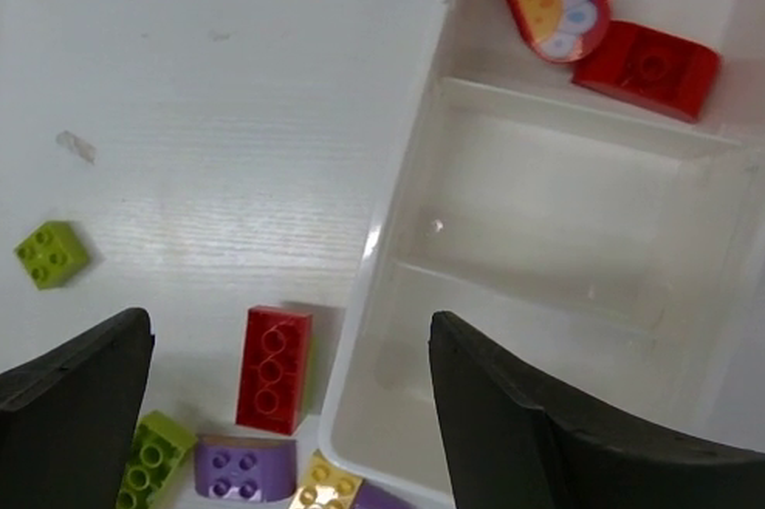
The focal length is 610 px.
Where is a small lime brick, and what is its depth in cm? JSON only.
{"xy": [51, 252], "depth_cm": 36.9}
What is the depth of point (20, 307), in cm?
40.0
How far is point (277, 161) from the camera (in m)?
0.36
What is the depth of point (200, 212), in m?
0.37
